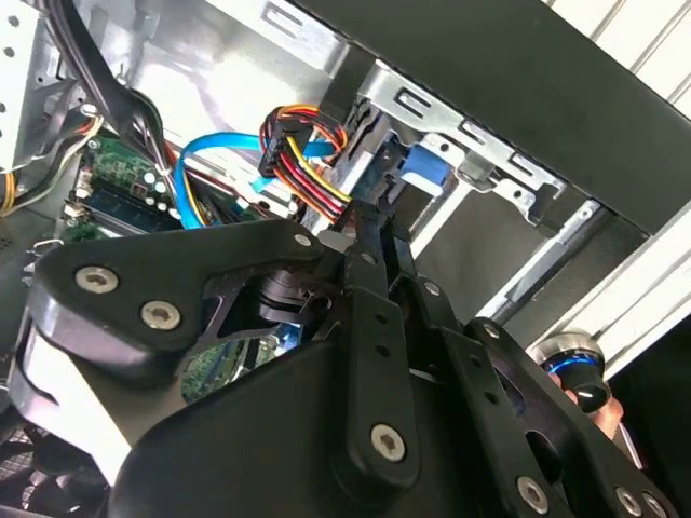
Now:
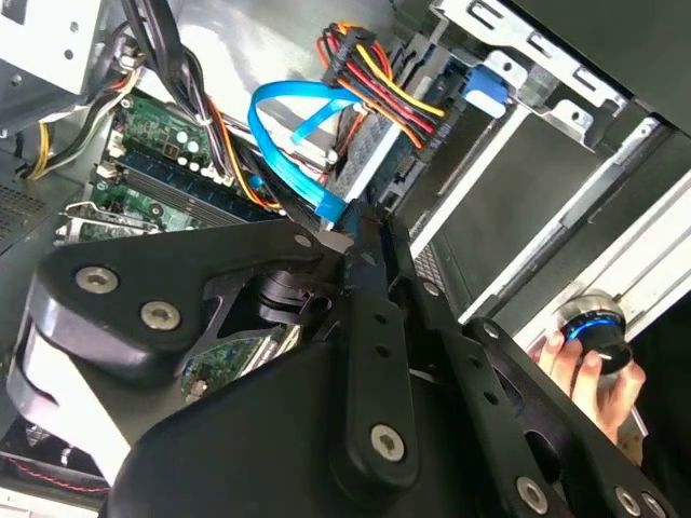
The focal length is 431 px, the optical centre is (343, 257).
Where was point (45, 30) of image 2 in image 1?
out of view
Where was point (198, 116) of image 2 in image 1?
[156, 165]
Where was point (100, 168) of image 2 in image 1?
[68, 208]
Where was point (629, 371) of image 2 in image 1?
[608, 407]
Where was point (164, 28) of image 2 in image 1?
[107, 94]
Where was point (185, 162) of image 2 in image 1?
[152, 202]
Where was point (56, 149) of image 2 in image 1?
[27, 185]
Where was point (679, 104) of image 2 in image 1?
[617, 191]
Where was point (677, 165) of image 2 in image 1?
[620, 248]
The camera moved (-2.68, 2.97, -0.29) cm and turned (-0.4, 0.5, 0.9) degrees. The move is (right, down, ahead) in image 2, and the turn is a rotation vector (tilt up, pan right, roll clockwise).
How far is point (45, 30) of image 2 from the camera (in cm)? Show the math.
Same point in image 1: out of view, so can't triangulate
Depth by eye ~ 14.8 cm
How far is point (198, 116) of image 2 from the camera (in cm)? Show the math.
Same point in image 1: (156, 165)
Lens distortion: small
Corrected for the turn = (156, 165) rotated by (0.4, -0.5, -0.9) degrees = (150, 164)
Parallax in x = 150 - 198 = -48 px
Pixels from centre = 150 - 343 = -193 px
Depth = (focal length * move right - pixels from centre * move ahead) / parallax = (431 * (-2.68) - (-193) * (-0.29)) / (-48) = (-1155.08 - 55.97) / (-48) = -1211.05 / (-48) = 25.2 cm
